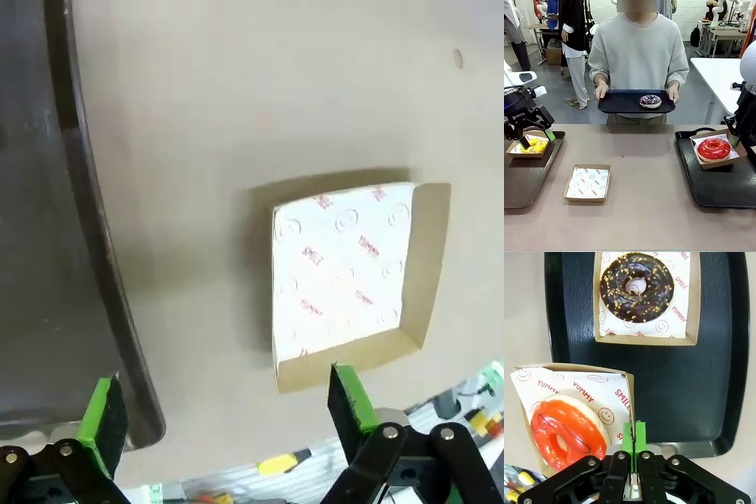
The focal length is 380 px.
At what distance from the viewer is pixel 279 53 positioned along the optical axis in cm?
20.2

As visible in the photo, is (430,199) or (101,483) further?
(430,199)

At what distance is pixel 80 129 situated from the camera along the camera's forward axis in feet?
0.588

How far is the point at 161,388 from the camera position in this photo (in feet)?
0.888

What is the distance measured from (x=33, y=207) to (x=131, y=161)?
0.062 metres

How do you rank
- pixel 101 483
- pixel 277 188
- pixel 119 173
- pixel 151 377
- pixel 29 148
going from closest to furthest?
pixel 101 483, pixel 29 148, pixel 119 173, pixel 277 188, pixel 151 377

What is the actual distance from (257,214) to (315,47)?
0.111 m

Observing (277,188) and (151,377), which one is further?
(151,377)

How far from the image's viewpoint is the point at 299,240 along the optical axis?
245mm

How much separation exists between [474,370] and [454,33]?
395mm

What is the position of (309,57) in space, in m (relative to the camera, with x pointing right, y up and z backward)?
(0.035, 0.117, -0.208)

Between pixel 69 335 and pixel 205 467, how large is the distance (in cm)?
19.8

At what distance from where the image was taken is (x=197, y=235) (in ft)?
0.759

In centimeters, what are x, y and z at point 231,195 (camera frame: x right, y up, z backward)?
(-1.2, 3.4, -22.8)

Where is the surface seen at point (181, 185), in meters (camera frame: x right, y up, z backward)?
(-0.040, 0.039, -0.216)

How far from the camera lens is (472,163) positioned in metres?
0.281

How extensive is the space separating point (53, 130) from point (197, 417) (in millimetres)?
242

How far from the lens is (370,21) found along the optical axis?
20.9cm

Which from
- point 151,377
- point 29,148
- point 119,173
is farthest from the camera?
point 151,377

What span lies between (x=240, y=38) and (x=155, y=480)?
0.374m

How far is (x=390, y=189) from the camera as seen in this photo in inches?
9.82

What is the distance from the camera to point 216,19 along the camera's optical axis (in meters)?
0.184

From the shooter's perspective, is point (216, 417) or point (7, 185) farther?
point (216, 417)
